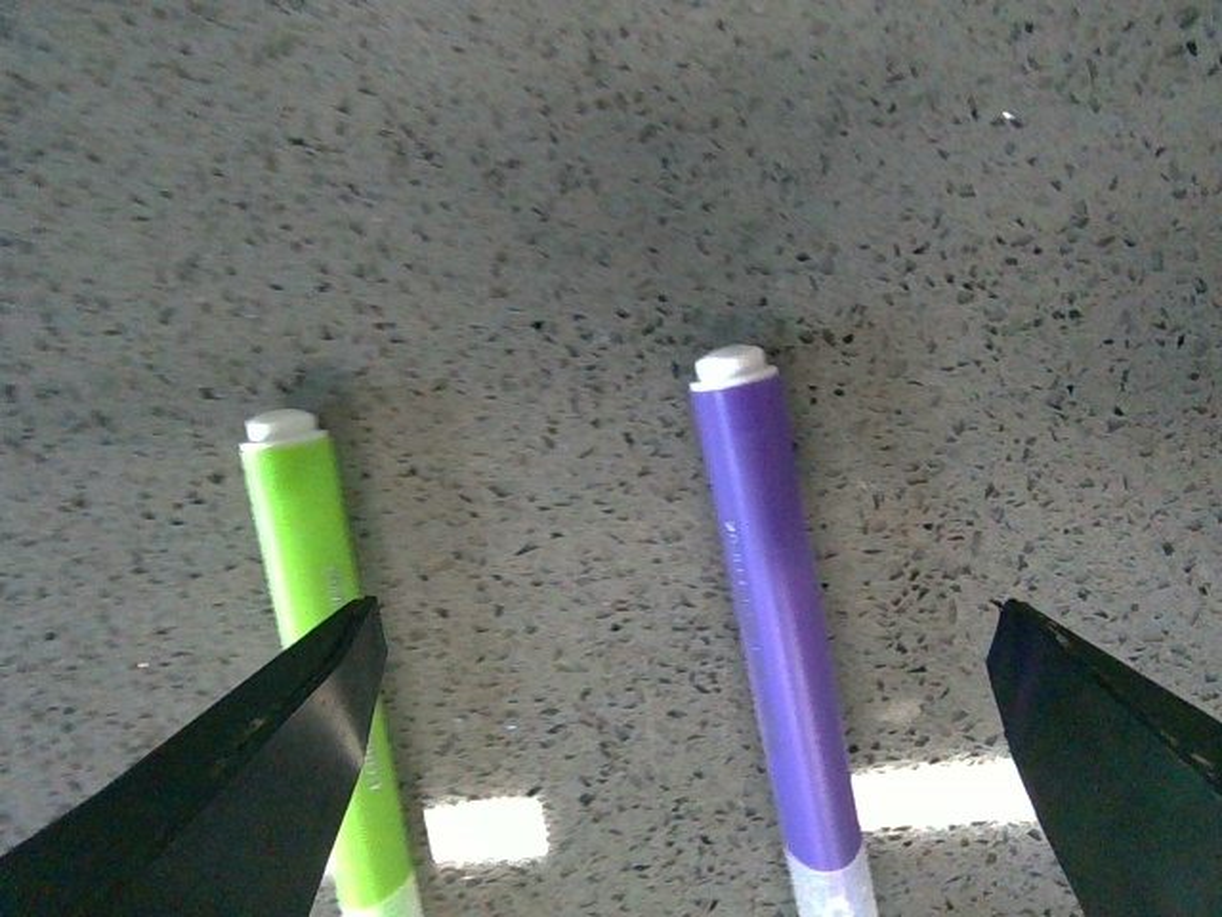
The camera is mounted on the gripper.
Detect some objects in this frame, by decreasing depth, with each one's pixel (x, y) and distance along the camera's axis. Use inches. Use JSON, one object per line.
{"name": "green marker", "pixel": [289, 463], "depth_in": 5.2}
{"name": "purple marker", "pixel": [737, 402], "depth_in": 5.0}

